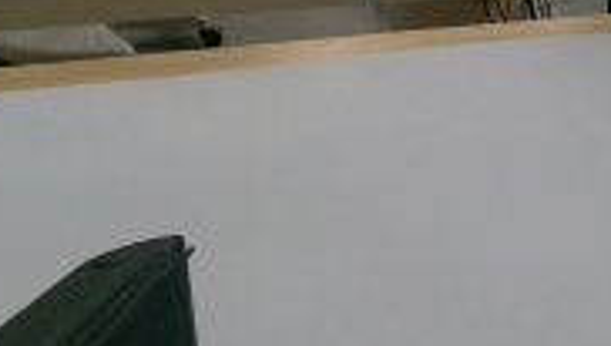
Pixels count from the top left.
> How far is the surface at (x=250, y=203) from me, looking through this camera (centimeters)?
32.1 centimeters.
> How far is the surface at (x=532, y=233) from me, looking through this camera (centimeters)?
29.8 centimeters.
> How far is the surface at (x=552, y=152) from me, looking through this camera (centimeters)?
36.6 centimeters.
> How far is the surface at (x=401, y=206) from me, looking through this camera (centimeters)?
31.9 centimeters.
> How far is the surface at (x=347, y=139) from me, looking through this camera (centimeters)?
37.7 centimeters.
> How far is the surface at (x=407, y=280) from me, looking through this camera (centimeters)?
27.1 centimeters.
